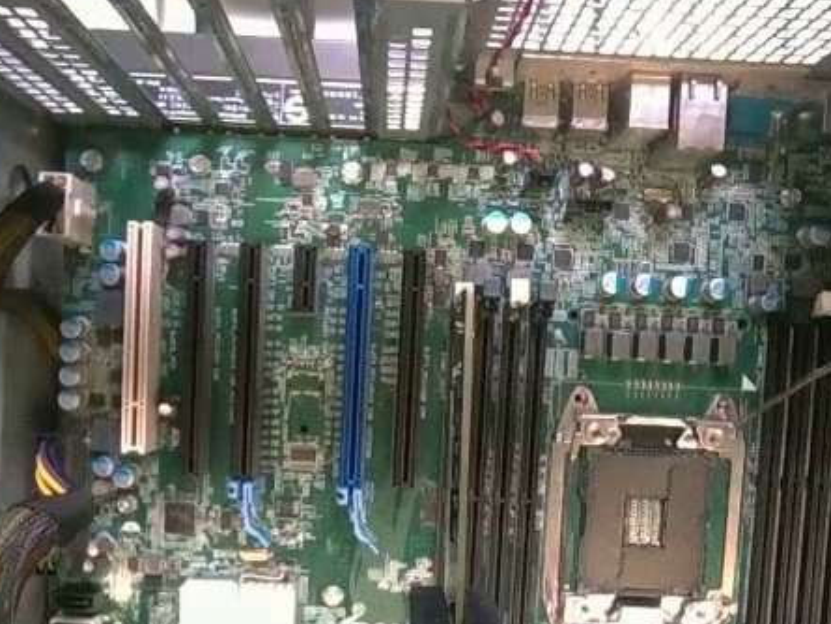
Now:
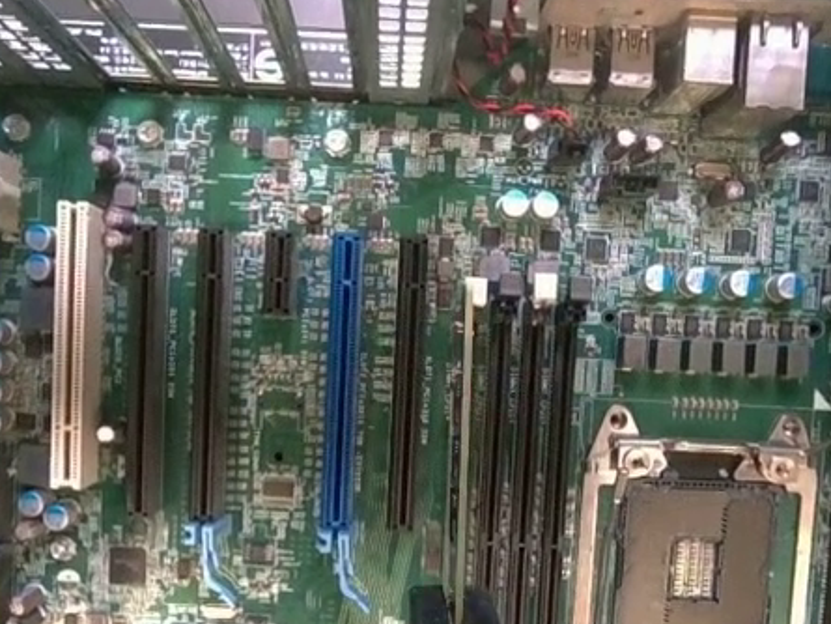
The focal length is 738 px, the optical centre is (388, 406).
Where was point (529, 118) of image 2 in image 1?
[507, 154]
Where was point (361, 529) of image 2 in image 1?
[371, 488]
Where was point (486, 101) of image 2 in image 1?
[473, 140]
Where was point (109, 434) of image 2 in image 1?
[167, 409]
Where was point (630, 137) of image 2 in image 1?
[588, 169]
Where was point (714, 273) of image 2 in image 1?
[659, 278]
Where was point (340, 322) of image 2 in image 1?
[355, 318]
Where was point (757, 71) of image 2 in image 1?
[687, 119]
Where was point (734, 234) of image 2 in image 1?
[676, 246]
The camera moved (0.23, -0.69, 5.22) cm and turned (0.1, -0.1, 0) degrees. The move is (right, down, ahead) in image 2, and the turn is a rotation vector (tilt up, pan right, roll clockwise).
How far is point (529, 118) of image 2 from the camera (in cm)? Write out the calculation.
In image 1: (507, 154)
Lens distortion: small
Corrected for the turn = (507, 154) rotated by (-0.1, 0.1, 0) degrees = (508, 155)
Parallax in y = 155 - 118 = 37 px
Pixels from centre = 155 - 406 = -251 px
Depth = (focal length * move down - pixels from centre * move ahead) / parallax = (738 * (-0.69) - (-251) * 5.22) / 37 = (-509.22 - (-1310.22)) / 37 = 801 / 37 = 21.6 cm
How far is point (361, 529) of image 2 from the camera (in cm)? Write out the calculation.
In image 1: (371, 488)
Lens distortion: small
Corrected for the turn = (371, 488) rotated by (-0.1, 0.1, 0) degrees = (372, 489)
Parallax in y = 489 - 529 = -40 px
Pixels from centre = 489 - 406 = 83 px
Depth = (focal length * move down - pixels from centre * move ahead) / parallax = (738 * (-0.69) - 83 * 5.22) / (-40) = (-509.22 - 433.26) / (-40) = -942.48 / (-40) = 23.6 cm
